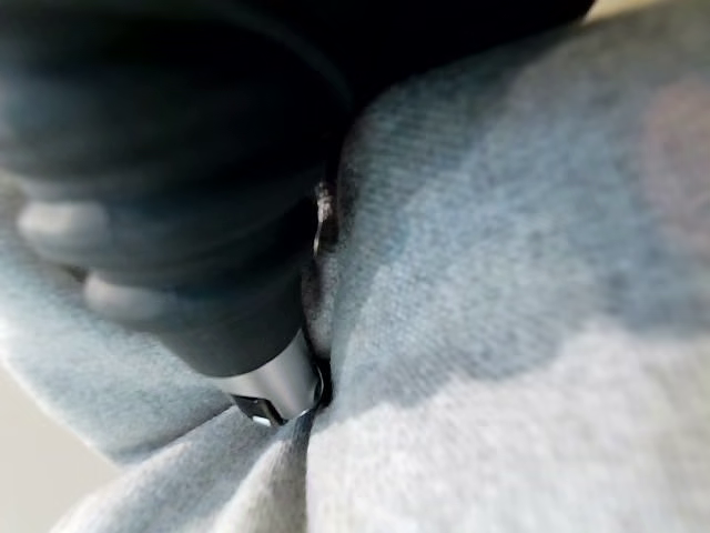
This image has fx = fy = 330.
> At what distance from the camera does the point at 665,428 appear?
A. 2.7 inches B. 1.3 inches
B.
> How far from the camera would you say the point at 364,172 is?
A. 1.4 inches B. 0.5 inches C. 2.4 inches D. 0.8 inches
C.
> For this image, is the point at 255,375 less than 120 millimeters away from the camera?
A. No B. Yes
B.
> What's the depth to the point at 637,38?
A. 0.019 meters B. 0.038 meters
B.
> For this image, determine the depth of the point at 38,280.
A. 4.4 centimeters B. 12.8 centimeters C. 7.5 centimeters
C.
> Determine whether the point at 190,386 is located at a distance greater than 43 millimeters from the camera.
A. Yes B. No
A.
